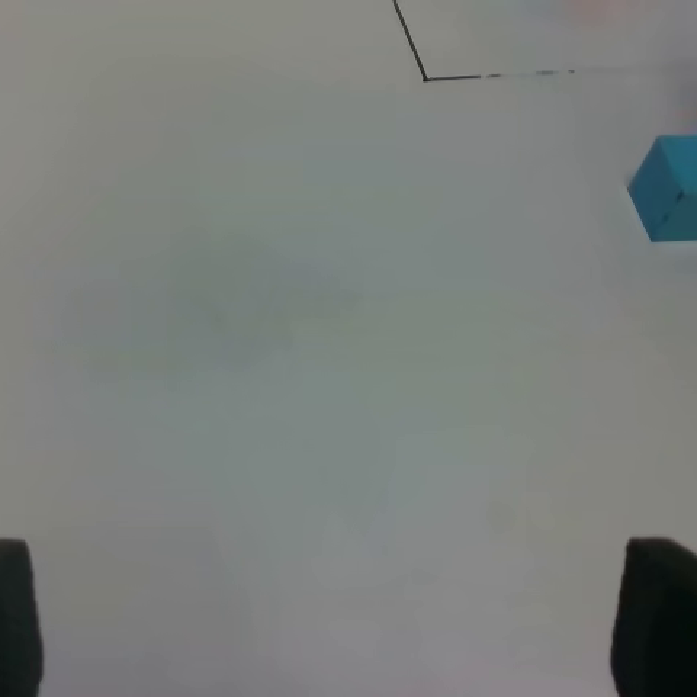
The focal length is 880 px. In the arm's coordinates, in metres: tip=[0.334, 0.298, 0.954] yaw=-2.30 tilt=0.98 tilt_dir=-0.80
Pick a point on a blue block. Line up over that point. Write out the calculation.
Blue block: pixel (691, 188)
Where the gripper would land: below the image
Error right in the image ≈ 0.186 m
Error up in the image ≈ 0.237 m
Image right, in the arm's axes = (cos(yaw), sin(yaw)) = (cos(-2.30), sin(-2.30)) = (-0.666, -0.746)
Image up, in the arm's axes = (-sin(yaw), cos(yaw)) = (0.746, -0.666)
Move = error right * image right + error up * image up = 0.186 * (-0.666, -0.746) + 0.237 * (0.746, -0.666) = (0.053, -0.297) m
Target = tip + move = (0.334, 0.298) + (0.053, -0.297) = (0.387, 0.001) m
Length of the move = sqrt(0.053^2 + (-0.297)^2) = 0.302 m
Lined up already (within 0.02 m)? 0.302 >= 0.02, so no
